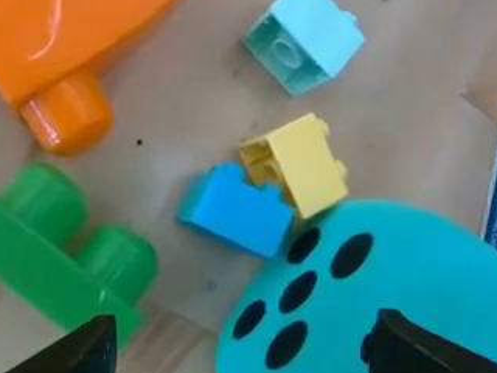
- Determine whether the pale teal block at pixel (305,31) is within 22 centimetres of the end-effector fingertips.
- Yes
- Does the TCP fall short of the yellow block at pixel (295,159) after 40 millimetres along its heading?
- Yes
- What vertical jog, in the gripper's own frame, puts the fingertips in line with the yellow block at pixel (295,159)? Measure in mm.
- Move the gripper 24 millimetres up.
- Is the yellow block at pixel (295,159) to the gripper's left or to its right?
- Right, judging by the image.
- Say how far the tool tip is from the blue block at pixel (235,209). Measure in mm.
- 65 millimetres away.
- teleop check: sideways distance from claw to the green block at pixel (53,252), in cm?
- Probably 5 centimetres to the left.
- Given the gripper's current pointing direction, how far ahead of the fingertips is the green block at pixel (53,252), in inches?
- Around 2 inches forward.
